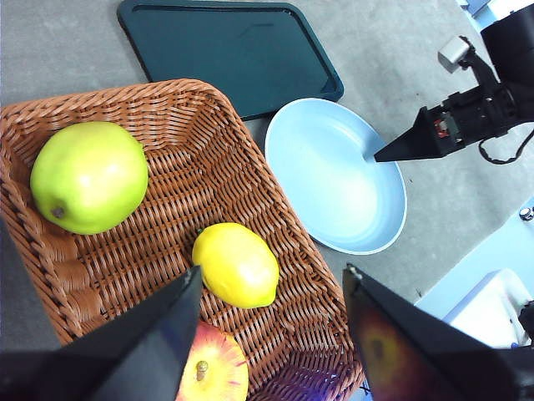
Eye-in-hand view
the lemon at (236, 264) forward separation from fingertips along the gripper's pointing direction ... 13.4 cm
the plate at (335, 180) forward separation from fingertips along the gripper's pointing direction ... 33.0 cm
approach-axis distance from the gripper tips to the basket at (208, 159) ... 24.3 cm
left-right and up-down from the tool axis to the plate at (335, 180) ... 7.6 cm to the right; 6.7 cm down
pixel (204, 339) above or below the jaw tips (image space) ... below
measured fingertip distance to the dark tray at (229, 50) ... 39.7 cm
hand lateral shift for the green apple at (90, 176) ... 11.8 cm to the left
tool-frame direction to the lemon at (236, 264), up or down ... down
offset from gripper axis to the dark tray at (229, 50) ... 5.4 cm to the left; 8.1 cm up
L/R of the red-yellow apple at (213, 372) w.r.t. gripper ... left
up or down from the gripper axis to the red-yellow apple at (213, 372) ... down
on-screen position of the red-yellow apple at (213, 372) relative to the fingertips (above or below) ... below
